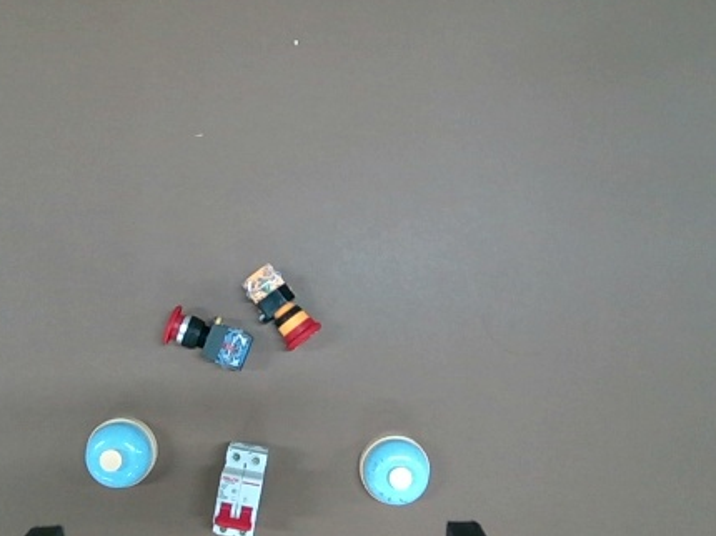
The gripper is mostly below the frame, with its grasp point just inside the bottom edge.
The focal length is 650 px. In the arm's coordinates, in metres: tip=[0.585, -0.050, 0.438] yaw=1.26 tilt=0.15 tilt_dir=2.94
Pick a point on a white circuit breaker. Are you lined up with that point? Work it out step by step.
White circuit breaker: pixel (245, 460)
Spot straight below the gripper: (291, 380)
Error right in the image ≈ -0.040 m
Error up in the image ≈ -0.065 m
Image right, in the arm's axes = (cos(yaw), sin(yaw)) = (cos(1.26), sin(1.26)) = (0.306, 0.952)
Image up, in the arm's axes = (-sin(yaw), cos(yaw)) = (-0.952, 0.306)
Move = error right × image right + error up × image up = -0.040 × (0.306, 0.952) + (-0.065) × (-0.952, 0.306) = (0.050, -0.058) m
Target = tip + move = (0.585, -0.050) + (0.050, -0.058) = (0.635, -0.108) m
Length of the move = √(0.050² + (-0.058)²) = 0.077 m
Lined up (within 0.02 m)? 0.077 ≥ 0.02, so no
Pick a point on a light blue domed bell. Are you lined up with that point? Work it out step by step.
Light blue domed bell: pixel (122, 446)
Spot straight below the gripper: (291, 380)
Error right in the image ≈ -0.148 m
Error up in the image ≈ -0.053 m
Image right, in the arm's axes = (cos(yaw), sin(yaw)) = (cos(1.26), sin(1.26)) = (0.306, 0.952)
Image up, in the arm's axes = (-sin(yaw), cos(yaw)) = (-0.952, 0.306)
Move = error right × image right + error up × image up = -0.148 × (0.306, 0.952) + (-0.053) × (-0.952, 0.306) = (0.005, -0.157) m
Target = tip + move = (0.585, -0.050) + (0.005, -0.157) = (0.590, -0.207) m
Length of the move = √(0.005² + (-0.157)²) = 0.157 m
Lined up (within 0.02 m)? 0.157 ≥ 0.02, so no
